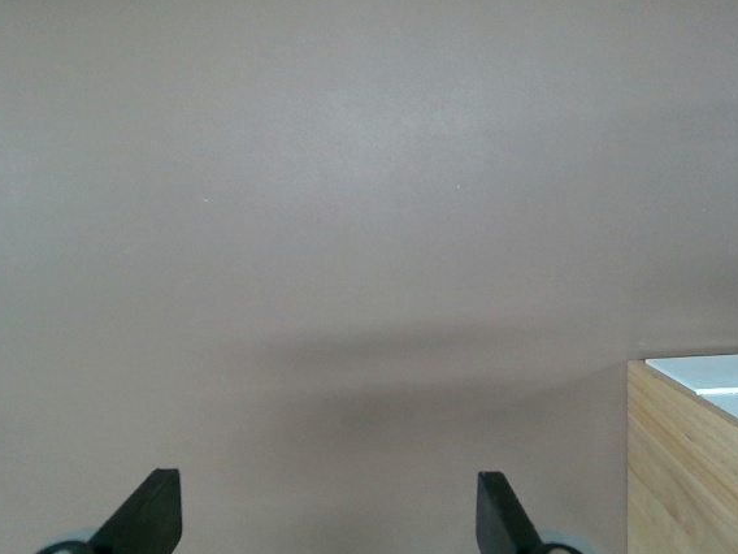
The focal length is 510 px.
Is point (x=183, y=68) nearer than 1000mm to the camera or not?

Yep

What's the distance to the box at (x=690, y=468) from the camera position in mm?

The camera is 435mm from the box at (x=690, y=468).

need distance the box at (x=690, y=468) to point (x=458, y=453)
I need it in mm.

I get 232mm.

What distance is point (x=458, y=453) from the camera at in mm?

Roughly 579mm from the viewpoint.

Depth to point (x=286, y=397), please. I need it in mm.

I'd estimate 576mm.

What's the z-distance of point (x=509, y=148) from the camera in mm?

533mm or so.

